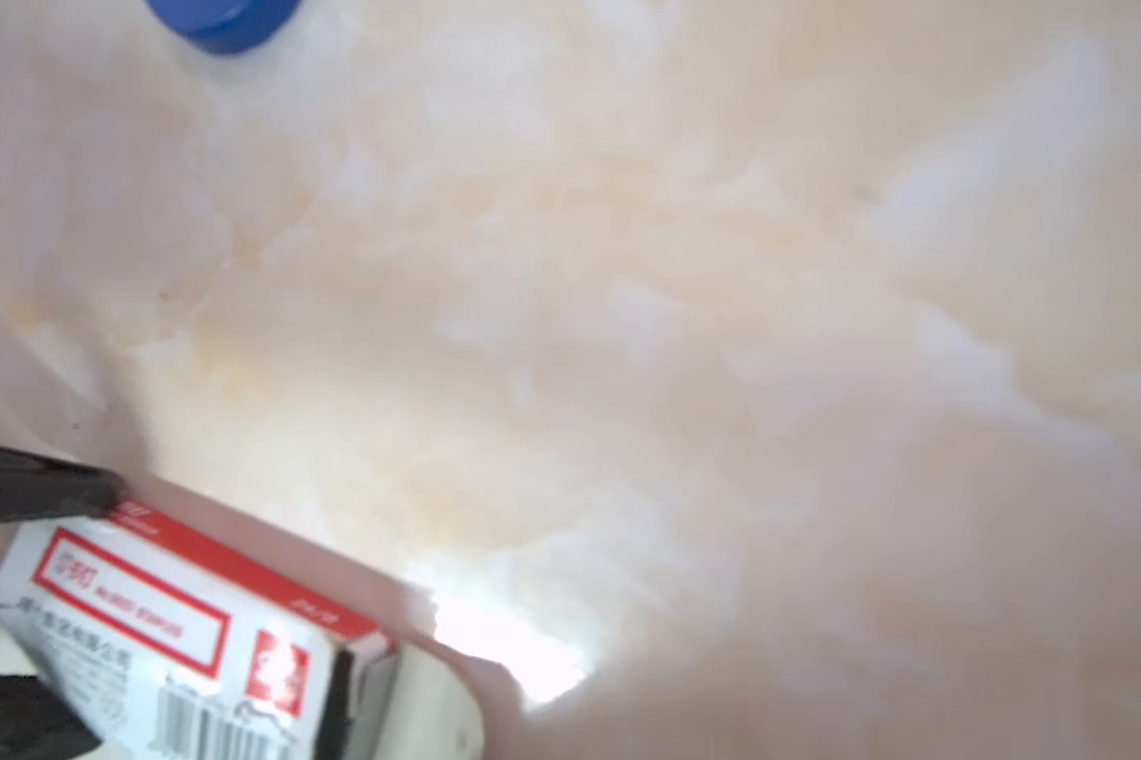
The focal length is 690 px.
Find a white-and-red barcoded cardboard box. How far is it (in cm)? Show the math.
Pixel: (219, 670)
Endpoints: (130, 756), (284, 579)
Apparent span = sqrt((284 - 130)**2 + (756 - 579)**2) = 235 px
True span ~ 3.9 cm
Depth = focal length * true span / apparent span = 690 * 3.9 / 235 = 11.5 cm
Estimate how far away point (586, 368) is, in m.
0.090
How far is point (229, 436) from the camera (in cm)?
12.0
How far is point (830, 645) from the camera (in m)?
0.079
